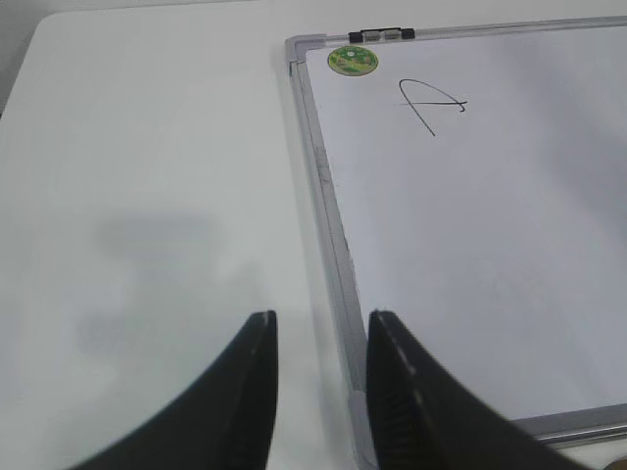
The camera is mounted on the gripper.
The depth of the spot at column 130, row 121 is 46 centimetres.
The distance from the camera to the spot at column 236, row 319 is 34 centimetres.
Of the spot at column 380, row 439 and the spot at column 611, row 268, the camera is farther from the spot at column 611, row 268.
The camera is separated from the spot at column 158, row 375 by 31 centimetres.
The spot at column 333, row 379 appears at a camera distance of 31 centimetres.
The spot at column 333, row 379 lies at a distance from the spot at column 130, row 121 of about 30 centimetres.
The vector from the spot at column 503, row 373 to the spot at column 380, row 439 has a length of 25 centimetres.
